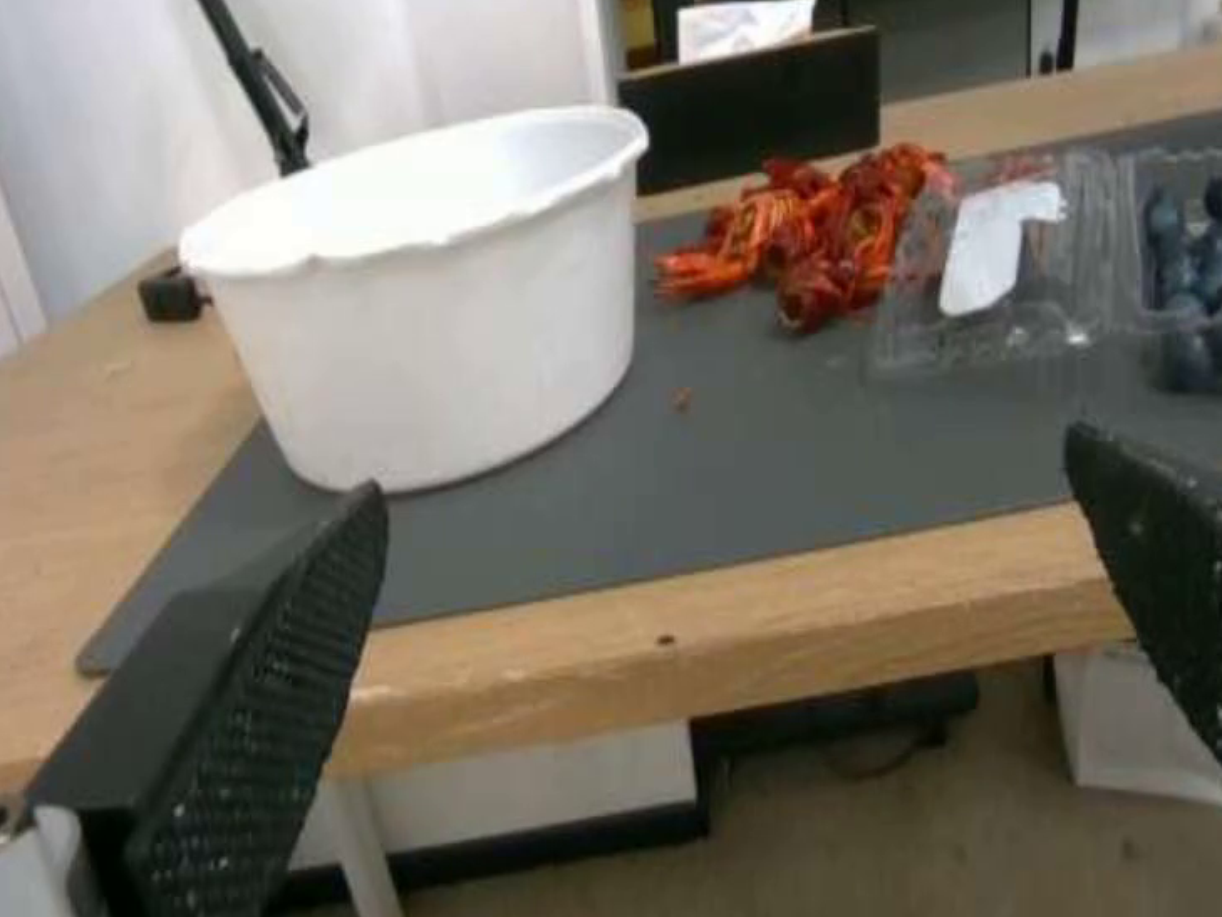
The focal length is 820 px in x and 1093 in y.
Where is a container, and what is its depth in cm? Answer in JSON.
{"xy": [421, 294], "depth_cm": 32.0}
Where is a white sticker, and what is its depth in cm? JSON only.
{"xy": [986, 247], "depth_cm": 39.7}
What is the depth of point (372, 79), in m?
0.829
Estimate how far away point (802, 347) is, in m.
0.414
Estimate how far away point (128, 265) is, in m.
0.874
